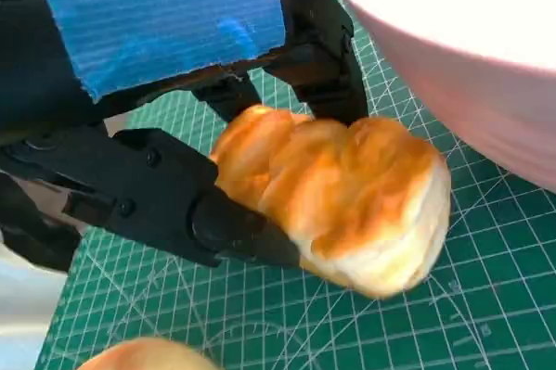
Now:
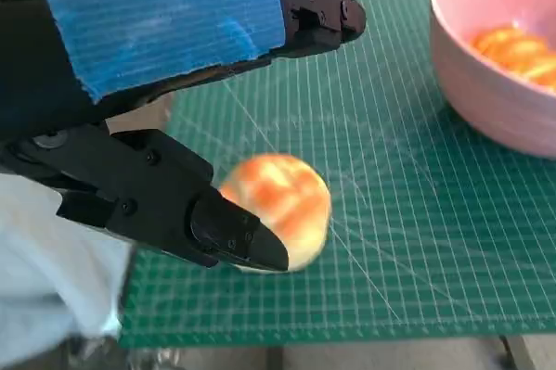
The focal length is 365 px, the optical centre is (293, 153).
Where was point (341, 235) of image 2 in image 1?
out of view
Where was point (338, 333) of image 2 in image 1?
out of view
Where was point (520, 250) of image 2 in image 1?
out of view
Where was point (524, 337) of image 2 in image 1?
out of view
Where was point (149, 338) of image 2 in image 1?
out of view
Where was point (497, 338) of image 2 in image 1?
out of view
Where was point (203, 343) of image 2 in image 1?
out of view
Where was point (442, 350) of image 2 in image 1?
out of view
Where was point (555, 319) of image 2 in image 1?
out of view
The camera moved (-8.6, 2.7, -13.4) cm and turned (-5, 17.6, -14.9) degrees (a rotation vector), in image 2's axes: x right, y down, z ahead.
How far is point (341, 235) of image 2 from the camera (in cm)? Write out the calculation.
In image 1: out of view, so can't triangulate
Depth ~ 24.5 cm
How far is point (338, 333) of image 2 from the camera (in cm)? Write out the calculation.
In image 1: out of view, so can't triangulate
Depth ~ 21.0 cm
